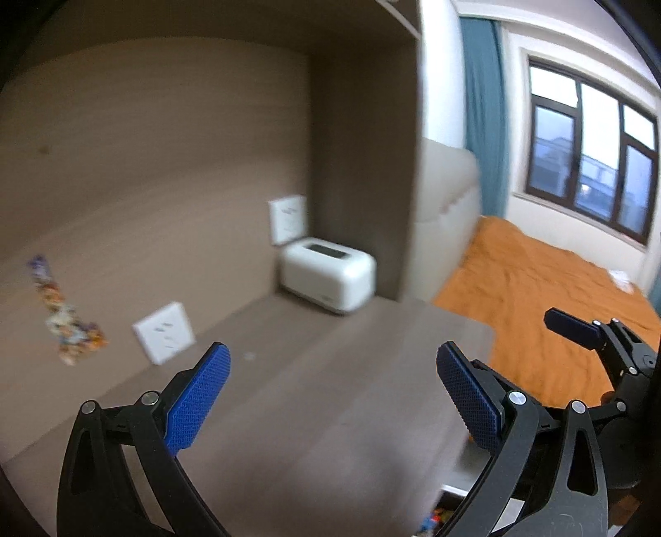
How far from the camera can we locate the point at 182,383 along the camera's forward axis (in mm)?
76

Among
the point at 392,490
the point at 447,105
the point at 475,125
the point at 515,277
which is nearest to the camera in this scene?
the point at 392,490

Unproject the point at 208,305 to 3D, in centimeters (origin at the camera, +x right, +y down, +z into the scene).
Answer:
(-21.1, 4.9, 40.4)

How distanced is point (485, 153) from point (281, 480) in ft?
7.71

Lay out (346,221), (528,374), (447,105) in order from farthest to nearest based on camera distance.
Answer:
(447,105) → (528,374) → (346,221)

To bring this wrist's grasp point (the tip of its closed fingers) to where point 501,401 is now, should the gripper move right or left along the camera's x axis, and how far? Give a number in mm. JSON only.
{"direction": "right", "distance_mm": 59}

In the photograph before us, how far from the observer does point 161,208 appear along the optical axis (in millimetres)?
284

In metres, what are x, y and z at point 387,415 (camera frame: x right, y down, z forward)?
(0.073, 0.175, 0.284)

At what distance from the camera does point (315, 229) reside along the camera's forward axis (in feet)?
1.80

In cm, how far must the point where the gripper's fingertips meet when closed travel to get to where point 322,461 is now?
19.8

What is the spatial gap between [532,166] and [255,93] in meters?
2.41

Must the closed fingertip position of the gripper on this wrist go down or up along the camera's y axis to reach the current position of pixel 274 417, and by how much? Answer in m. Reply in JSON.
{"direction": "down", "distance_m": 0.141}

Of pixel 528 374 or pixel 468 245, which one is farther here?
pixel 468 245

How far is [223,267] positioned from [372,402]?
0.32 metres

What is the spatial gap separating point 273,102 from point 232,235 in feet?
0.81

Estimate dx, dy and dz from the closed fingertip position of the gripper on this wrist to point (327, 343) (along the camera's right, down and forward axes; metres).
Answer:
(-0.004, 0.071, 0.271)

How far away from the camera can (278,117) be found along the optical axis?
0.38 m

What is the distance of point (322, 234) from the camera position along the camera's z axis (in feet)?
1.78

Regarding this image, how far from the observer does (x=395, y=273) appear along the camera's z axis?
0.47m

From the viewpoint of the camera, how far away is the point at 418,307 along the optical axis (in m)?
0.48

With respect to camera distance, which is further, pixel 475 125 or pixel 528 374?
pixel 475 125

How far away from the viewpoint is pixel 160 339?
32.7 centimetres

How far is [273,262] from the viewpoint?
501 millimetres

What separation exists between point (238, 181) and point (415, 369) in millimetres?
403

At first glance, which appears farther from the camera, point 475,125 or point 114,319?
point 475,125

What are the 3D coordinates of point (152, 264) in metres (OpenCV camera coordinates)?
(-0.253, -0.019, 0.298)

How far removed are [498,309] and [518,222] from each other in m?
1.56
